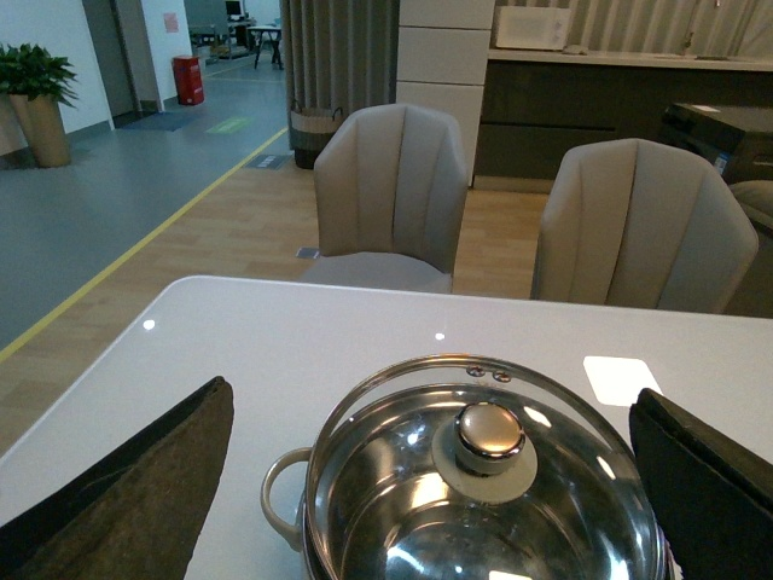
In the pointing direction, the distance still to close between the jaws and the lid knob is 5.5 in.
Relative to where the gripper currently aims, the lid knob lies 2.3 in to the right and 6.2 in down.
